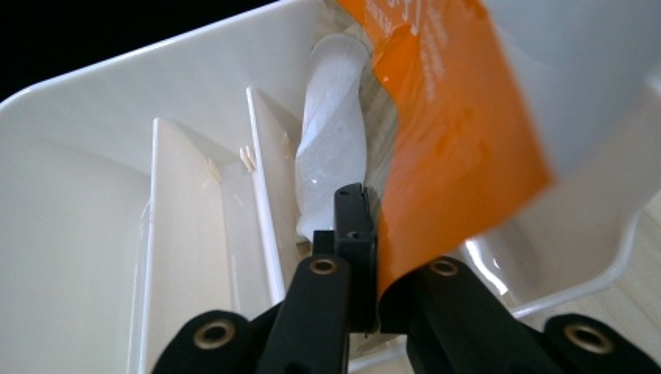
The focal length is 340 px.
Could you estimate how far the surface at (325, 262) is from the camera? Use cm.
7.3 centimeters
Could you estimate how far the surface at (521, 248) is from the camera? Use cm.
16.2 centimeters
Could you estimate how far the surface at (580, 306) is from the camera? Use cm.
14.8 centimeters
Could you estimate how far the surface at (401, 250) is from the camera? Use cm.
7.8 centimeters
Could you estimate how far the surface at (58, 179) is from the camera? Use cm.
16.8 centimeters
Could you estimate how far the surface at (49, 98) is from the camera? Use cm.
15.4 centimeters
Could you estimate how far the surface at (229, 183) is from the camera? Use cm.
21.2 centimeters
